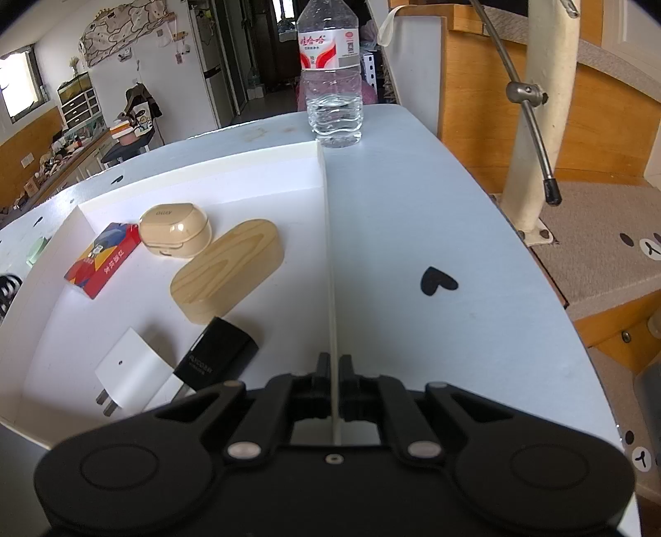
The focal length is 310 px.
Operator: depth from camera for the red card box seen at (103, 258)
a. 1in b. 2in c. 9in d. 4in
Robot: c
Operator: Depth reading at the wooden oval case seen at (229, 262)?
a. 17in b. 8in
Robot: b
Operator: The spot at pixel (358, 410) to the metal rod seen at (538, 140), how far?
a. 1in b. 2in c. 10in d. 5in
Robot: c
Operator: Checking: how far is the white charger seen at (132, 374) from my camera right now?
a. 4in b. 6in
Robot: b
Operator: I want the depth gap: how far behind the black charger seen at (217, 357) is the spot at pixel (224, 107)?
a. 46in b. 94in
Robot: b
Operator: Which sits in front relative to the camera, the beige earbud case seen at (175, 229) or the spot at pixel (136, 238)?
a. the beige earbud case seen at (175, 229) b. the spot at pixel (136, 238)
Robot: a
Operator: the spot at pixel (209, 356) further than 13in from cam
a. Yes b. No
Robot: b
